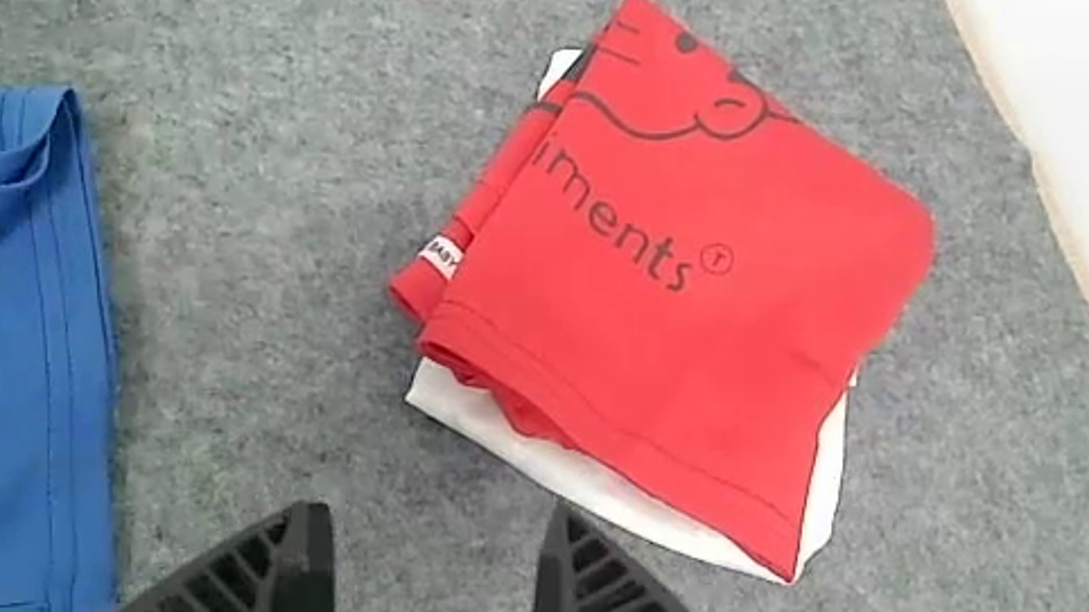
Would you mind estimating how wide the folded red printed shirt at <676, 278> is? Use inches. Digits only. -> 6.6
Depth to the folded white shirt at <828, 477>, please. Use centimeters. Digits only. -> 37.6
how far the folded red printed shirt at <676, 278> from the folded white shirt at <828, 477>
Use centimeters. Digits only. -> 9.5
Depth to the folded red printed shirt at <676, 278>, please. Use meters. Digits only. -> 0.358
